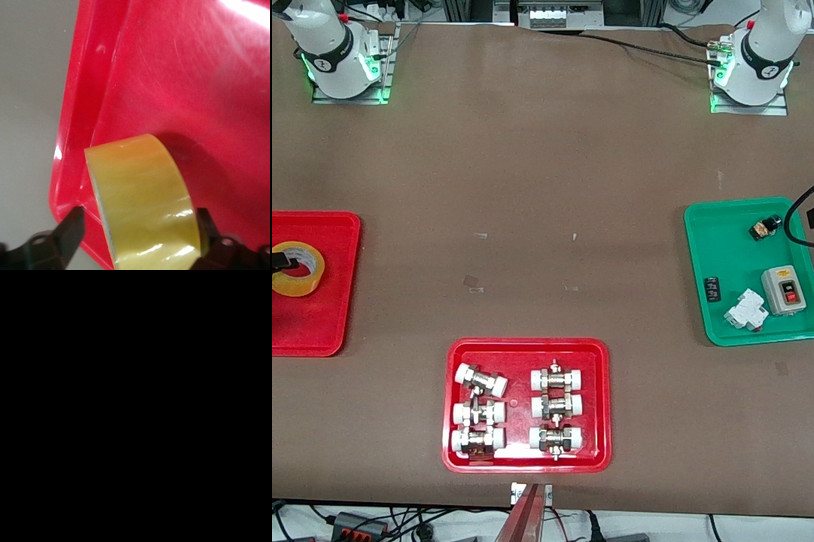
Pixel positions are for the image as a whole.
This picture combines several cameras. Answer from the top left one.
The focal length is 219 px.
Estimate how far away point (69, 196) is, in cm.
28.4
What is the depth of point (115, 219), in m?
0.129
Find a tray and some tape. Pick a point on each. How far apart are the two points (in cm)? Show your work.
Tray: pixel (228, 112), depth ≈ 16.3 cm
Tape: pixel (144, 191), depth ≈ 13.7 cm
Offset in the image plane ≈ 8.1 cm
Depth offset = 16.3 − 13.7 = 2.6 cm
Distance = √(offset in the image plane² + depth offset²) = √(8.1² + 2.6²) = 8.5 cm
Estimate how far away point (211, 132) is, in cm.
17.5
